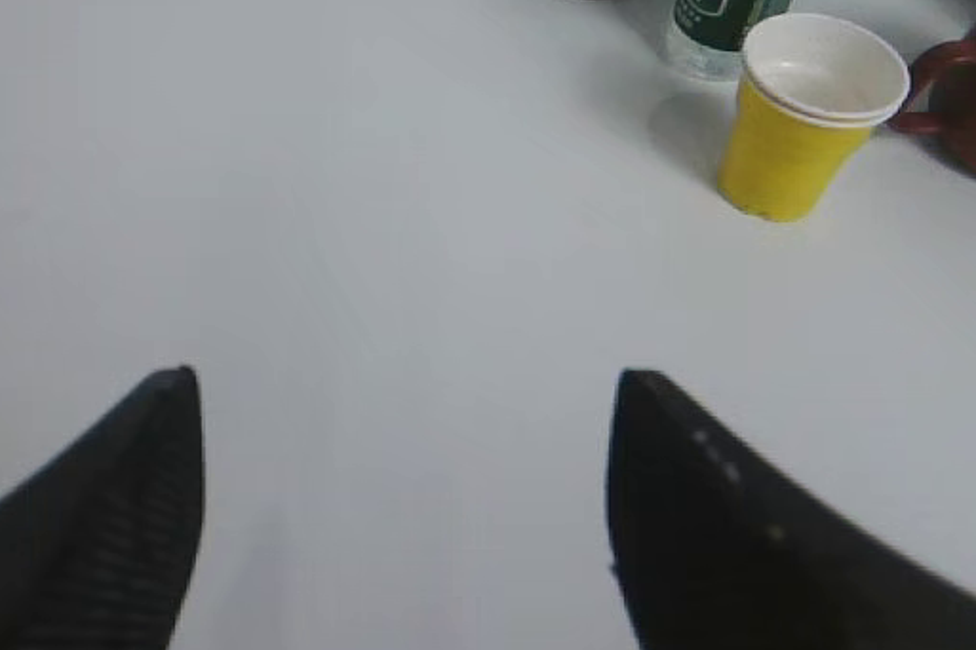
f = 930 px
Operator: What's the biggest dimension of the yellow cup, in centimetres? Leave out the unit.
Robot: 9.7
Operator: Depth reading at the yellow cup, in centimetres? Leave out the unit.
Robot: 45.7
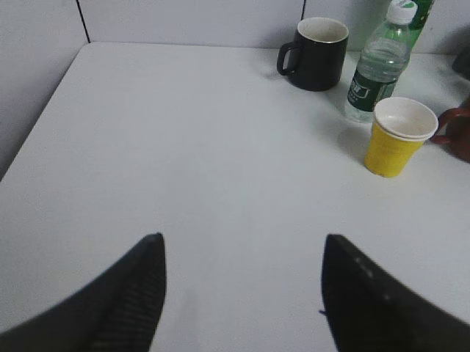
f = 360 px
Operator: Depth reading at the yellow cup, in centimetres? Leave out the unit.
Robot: 45.6
